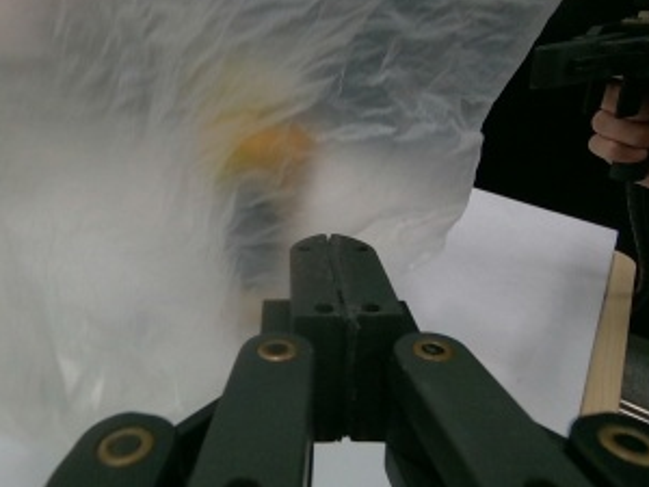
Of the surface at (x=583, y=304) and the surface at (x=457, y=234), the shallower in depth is the surface at (x=583, y=304).
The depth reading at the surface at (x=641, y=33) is thirteen inches.
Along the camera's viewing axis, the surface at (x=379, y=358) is three inches out.
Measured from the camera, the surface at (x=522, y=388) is thirteen inches away.
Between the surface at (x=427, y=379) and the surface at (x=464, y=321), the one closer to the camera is the surface at (x=427, y=379).
